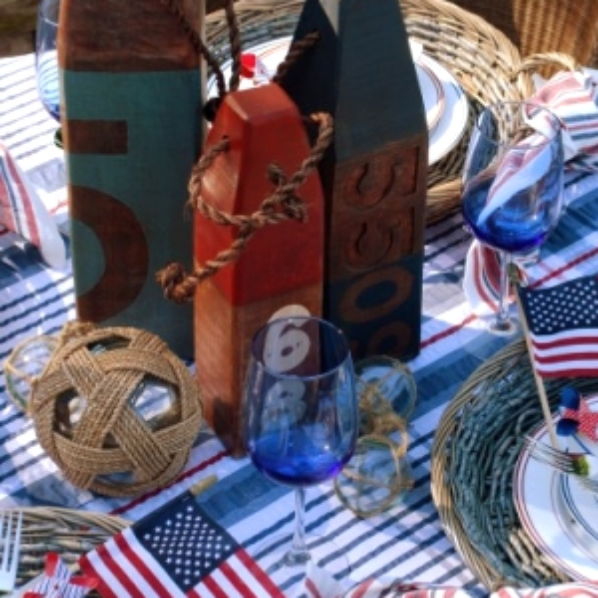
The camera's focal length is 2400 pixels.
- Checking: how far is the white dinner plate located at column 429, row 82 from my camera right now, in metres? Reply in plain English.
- Looks like 2.51 m.
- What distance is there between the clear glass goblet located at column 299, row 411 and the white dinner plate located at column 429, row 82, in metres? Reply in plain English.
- I'd say 0.68 m.
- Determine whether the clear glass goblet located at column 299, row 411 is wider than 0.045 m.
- yes
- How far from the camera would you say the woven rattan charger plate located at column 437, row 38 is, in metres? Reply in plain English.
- That's 2.64 m.
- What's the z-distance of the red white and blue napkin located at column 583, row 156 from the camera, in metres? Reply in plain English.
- Roughly 2.47 m from the viewpoint.
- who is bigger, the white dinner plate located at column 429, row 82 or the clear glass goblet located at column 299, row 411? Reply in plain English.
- In real life, the white dinner plate.
